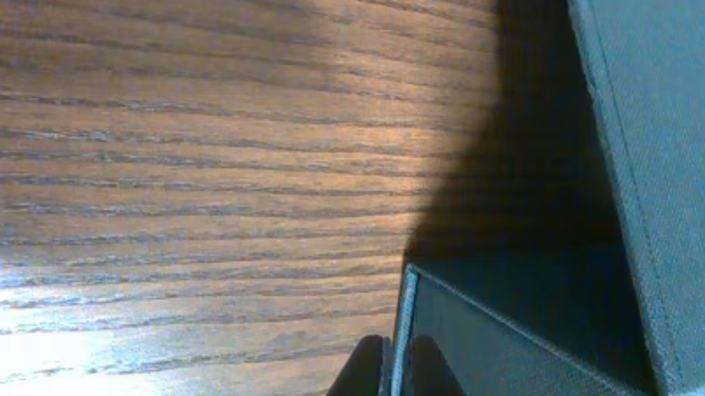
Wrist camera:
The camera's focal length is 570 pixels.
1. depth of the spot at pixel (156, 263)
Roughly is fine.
0.13 metres.
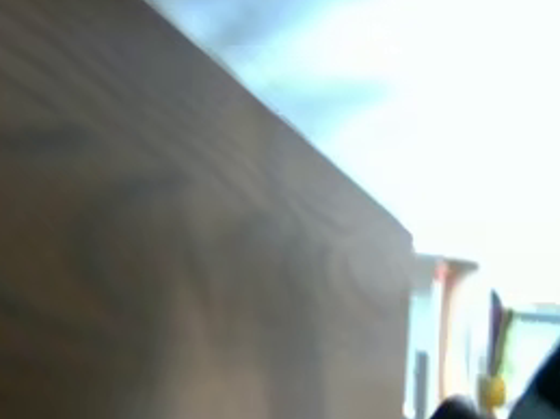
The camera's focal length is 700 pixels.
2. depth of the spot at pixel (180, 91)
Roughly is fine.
0.34 metres.
